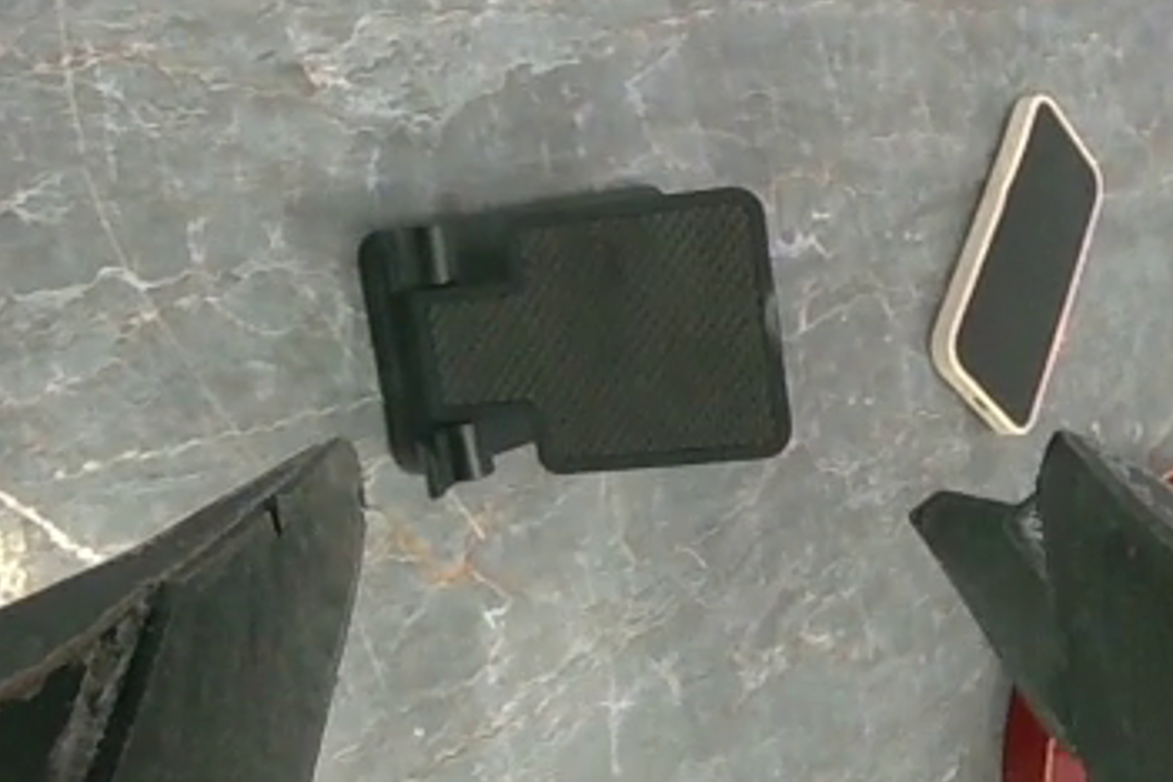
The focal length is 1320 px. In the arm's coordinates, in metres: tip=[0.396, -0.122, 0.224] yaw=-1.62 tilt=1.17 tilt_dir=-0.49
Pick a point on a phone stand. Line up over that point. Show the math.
Phone stand: pixel (596, 329)
Going straight down, the gripper lands at: (39, 452)
Offset right in the picture: about 0.110 m
Offset up in the picture: about 0.030 m
Picture right, in the arm's axes = (cos(yaw), sin(yaw)) = (cos(-1.62), sin(-1.62)) = (-0.049, -0.999)
Picture up, in the arm's axes = (-sin(yaw), cos(yaw)) = (0.999, -0.049)
Move = offset right * picture right + offset up * picture up = 0.110 * (-0.049, -0.999) + 0.030 * (0.999, -0.049) = (0.025, -0.111) m
New position = tip + move = (0.396, -0.122) + (0.025, -0.111) = (0.421, -0.233) m
Length of the move = sqrt(0.025^2 + (-0.111)^2) = 0.114 m
Lined up before the move (within 0.02 m)? 0.114 >= 0.02, so no
